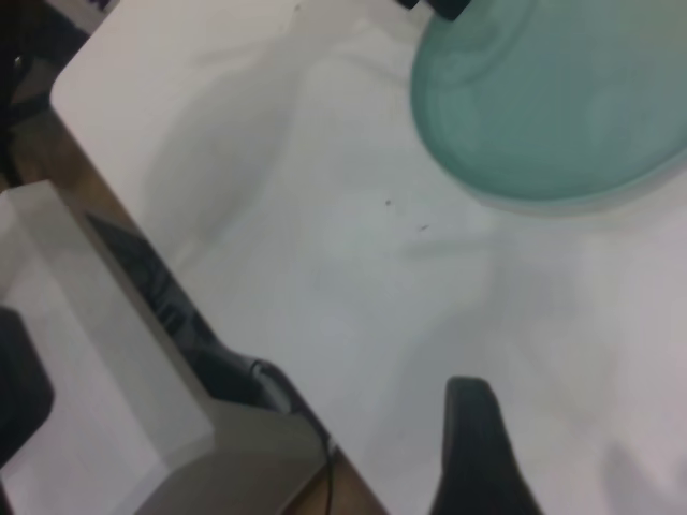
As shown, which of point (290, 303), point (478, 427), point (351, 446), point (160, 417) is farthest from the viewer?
point (160, 417)

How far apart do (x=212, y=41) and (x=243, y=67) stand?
0.053 metres

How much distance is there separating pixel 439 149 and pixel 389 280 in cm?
9.2

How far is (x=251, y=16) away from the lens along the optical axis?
1.874 ft

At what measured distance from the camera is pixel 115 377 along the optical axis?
3.112ft

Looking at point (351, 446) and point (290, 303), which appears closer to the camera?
point (351, 446)

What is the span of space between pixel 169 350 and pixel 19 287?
1.047 feet

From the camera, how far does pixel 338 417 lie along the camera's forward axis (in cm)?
41.6

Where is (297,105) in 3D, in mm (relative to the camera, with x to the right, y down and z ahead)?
(-31, -124, 514)

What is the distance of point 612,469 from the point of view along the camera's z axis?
337 millimetres

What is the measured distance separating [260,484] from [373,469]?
0.758 meters

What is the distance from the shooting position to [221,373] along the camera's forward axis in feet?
4.252

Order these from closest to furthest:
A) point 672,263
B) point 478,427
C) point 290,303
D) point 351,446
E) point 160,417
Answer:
point 478,427 < point 672,263 < point 351,446 < point 290,303 < point 160,417

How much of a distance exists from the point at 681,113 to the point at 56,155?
1.914 metres

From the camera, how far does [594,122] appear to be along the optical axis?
396 millimetres

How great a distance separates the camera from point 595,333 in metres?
0.361

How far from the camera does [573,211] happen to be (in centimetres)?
38.8

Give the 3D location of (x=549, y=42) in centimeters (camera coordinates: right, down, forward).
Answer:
(13.6, -14.3, 42.5)

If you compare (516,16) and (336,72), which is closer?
(516,16)

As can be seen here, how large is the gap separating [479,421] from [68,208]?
3.694ft

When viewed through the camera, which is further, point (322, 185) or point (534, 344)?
point (322, 185)

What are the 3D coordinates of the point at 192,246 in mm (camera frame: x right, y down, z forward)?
(-115, -13, 520)

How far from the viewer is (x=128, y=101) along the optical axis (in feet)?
2.014
